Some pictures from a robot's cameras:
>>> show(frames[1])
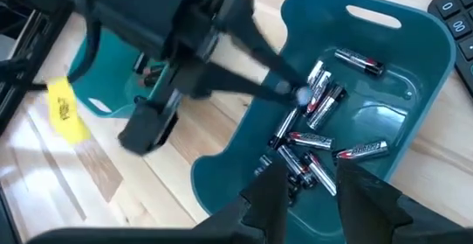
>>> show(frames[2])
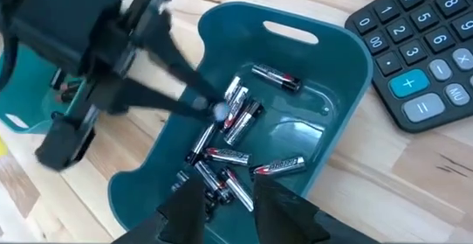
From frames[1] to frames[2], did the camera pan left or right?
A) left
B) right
B)
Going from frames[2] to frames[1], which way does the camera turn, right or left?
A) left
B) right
A)
